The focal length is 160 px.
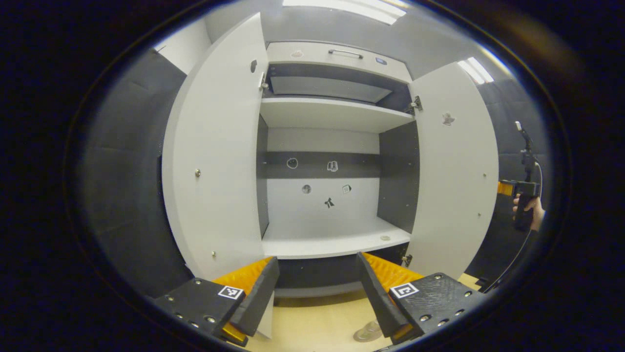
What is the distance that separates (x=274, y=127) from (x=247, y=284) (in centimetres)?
64.7

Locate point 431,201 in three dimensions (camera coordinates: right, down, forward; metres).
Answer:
(0.356, 0.077, 0.360)

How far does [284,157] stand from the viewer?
0.639 m

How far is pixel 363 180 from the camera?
698mm

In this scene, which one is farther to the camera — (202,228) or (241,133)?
(241,133)

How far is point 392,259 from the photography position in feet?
1.659

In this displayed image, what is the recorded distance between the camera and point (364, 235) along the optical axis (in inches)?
19.87

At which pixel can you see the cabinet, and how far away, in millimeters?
[337,115], 476 millimeters

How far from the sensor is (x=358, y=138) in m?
0.682

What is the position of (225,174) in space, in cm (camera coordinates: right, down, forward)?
(-11.7, -0.7, 18.8)

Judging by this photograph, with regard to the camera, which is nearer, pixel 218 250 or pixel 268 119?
pixel 218 250

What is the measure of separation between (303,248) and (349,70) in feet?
2.147

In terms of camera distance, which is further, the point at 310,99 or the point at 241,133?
the point at 310,99

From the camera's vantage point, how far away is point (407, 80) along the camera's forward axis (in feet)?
1.242

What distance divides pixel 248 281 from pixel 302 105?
45.0 cm

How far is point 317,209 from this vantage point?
0.673 metres

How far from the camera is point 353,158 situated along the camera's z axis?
68.4 cm

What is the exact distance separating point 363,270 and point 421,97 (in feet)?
1.818
